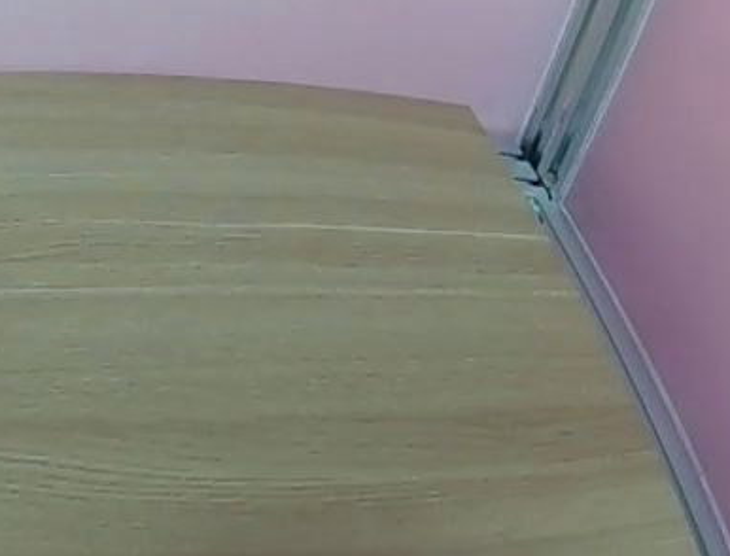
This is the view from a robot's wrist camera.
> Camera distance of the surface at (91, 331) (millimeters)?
315 mm
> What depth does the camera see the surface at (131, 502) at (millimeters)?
263 mm
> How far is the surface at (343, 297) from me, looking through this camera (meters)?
0.371 m
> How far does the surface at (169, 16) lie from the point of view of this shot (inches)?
17.9 in
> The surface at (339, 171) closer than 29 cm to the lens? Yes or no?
No
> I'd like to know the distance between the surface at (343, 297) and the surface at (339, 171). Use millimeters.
103 mm
